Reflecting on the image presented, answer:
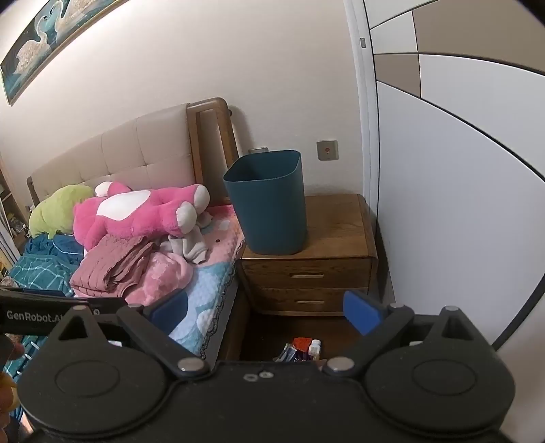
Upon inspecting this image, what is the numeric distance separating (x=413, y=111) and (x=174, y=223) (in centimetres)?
71.9

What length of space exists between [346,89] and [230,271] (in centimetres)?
77.4

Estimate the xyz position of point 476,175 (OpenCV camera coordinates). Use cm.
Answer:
(26.9, -7.5, 22.9)

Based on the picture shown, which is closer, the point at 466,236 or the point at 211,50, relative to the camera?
the point at 466,236

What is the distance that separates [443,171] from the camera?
0.333m

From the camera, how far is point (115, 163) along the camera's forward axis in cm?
97.4

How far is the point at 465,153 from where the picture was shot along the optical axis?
24.7 centimetres

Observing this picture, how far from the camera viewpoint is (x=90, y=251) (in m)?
0.718

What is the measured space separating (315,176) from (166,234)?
640 mm

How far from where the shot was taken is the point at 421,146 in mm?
418

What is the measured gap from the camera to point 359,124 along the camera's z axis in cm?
84.7

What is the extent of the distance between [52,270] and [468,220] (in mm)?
1397

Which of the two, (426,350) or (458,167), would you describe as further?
(458,167)

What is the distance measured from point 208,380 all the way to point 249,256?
0.789 m

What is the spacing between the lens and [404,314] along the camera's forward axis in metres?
0.080

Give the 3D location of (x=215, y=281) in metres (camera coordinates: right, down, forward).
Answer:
(-0.154, 0.146, 0.769)

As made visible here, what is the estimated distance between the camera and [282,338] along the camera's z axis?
1.032 meters

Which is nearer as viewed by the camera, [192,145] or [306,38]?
[306,38]

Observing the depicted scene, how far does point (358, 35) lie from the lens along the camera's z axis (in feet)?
1.927

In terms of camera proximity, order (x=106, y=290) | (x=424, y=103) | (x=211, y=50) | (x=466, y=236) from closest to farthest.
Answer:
(x=466, y=236) → (x=424, y=103) → (x=106, y=290) → (x=211, y=50)

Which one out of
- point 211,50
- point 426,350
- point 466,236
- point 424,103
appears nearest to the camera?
point 426,350

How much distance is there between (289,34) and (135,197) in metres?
0.834

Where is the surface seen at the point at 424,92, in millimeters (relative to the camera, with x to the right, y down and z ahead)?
(286, -254, 330)
